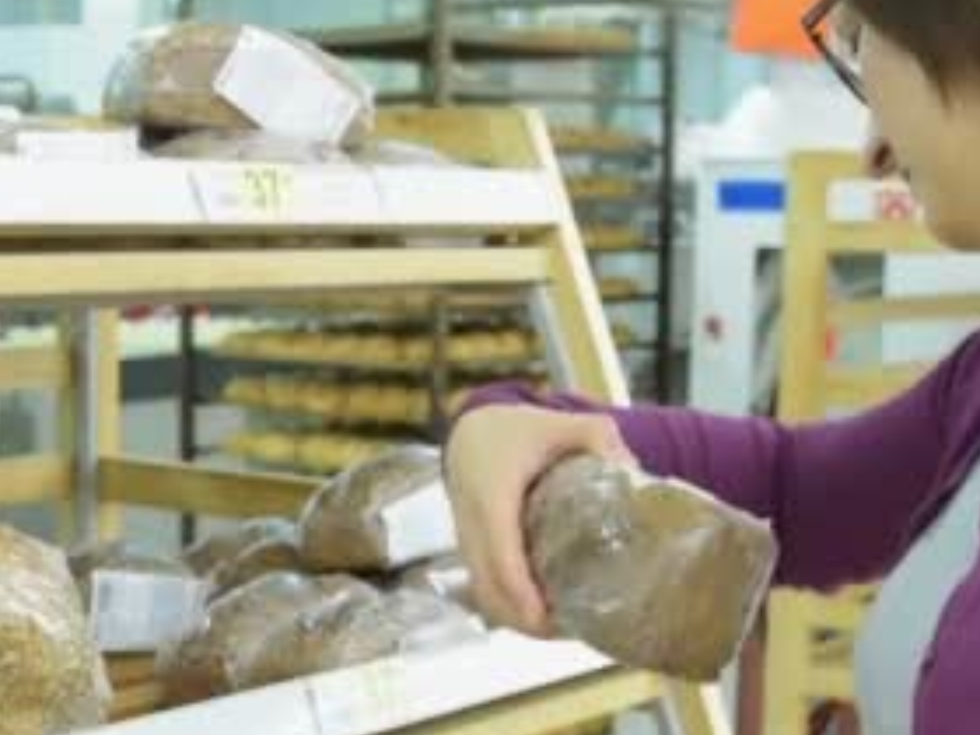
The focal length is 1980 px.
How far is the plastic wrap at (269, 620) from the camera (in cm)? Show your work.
Edges: (164, 705), (338, 575)
Real size ≈ 18.0 cm
Size in pixels = sqrt((338 - 164)^2 + (705 - 575)^2) = 217 px
Depth = focal length * real size / size in pixels = 1980 * 18.0 / 217 = 164.2 cm
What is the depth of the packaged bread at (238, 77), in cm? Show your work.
Edges: (109, 72), (374, 94)
Real size ≈ 21.9 cm
Size in pixels = sqrt((374 - 109)^2 + (94 - 72)^2) = 266 px
Depth = focal length * real size / size in pixels = 1980 * 21.9 / 266 = 163.0 cm
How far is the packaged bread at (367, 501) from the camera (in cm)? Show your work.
Edges: (298, 522), (453, 522)
Real size ≈ 14.0 cm
Size in pixels = 453 - 298 = 155 px
Depth = focal length * real size / size in pixels = 1980 * 14.0 / 155 = 178.8 cm
